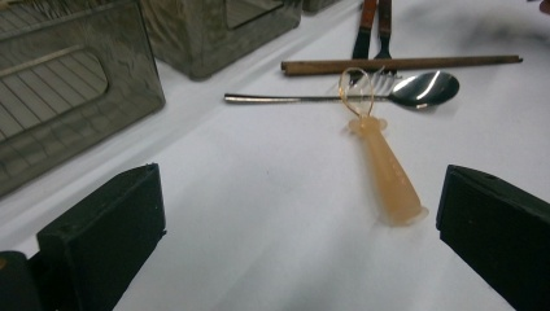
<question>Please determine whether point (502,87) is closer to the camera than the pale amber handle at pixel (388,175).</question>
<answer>nope</answer>
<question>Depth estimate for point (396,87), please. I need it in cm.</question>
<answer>around 22.7 cm</answer>
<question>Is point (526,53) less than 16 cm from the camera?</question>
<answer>nope</answer>
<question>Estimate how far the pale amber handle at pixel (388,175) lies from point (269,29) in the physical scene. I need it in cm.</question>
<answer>around 17.8 cm</answer>
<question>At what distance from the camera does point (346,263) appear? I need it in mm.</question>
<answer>around 140 mm</answer>
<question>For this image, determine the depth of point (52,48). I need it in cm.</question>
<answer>around 13.1 cm</answer>
